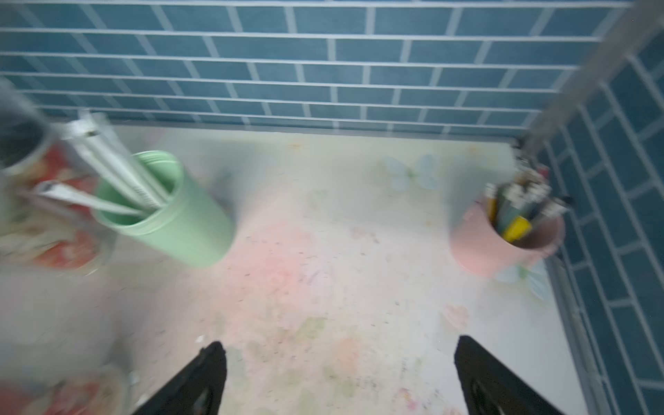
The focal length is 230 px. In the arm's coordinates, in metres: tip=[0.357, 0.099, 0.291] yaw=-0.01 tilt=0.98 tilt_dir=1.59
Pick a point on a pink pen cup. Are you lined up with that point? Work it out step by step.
Pink pen cup: at (503, 248)
Where the gripper would land if it went straight down: (345, 354)
Offset right in the picture ≈ 0.206 m
Offset up in the picture ≈ 0.111 m
Picture right, in the arm's axes = (cos(yaw), sin(yaw)) = (cos(-0.01), sin(-0.01)) = (1.000, -0.010)
Picture up, in the arm's axes = (-sin(yaw), cos(yaw)) = (0.010, 1.000)
Move = offset right × picture right + offset up × picture up = 0.206 × (1.000, -0.010) + 0.111 × (0.010, 1.000) = (0.207, 0.109) m
New position = tip + move = (0.357, 0.099) + (0.207, 0.109) = (0.564, 0.208) m
Length of the move = √(0.207² + 0.109²) = 0.234 m
Lined up (within 0.02 m)? 0.234 ≥ 0.02, so no
